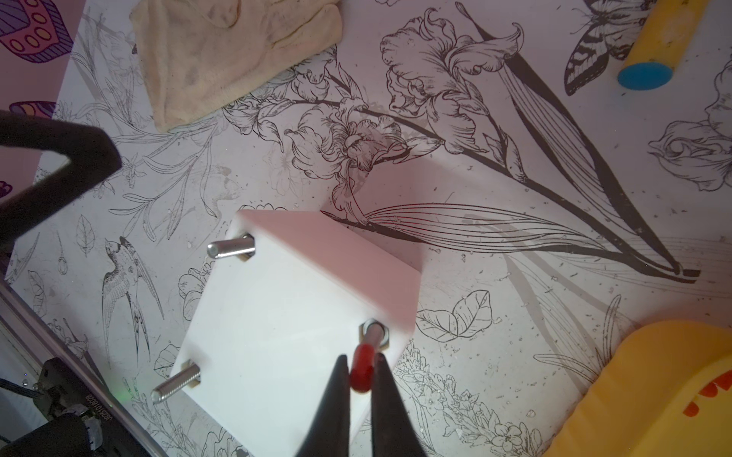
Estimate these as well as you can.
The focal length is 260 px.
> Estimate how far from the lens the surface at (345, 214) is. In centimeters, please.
24 cm.
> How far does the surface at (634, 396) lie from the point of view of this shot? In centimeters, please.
15 cm.
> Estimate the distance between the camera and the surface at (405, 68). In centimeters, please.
22 cm.
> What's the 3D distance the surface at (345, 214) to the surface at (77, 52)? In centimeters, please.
40 cm.
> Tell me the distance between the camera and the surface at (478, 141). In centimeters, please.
21 cm.
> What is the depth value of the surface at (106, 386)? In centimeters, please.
33 cm.
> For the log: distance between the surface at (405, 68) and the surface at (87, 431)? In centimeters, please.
52 cm.
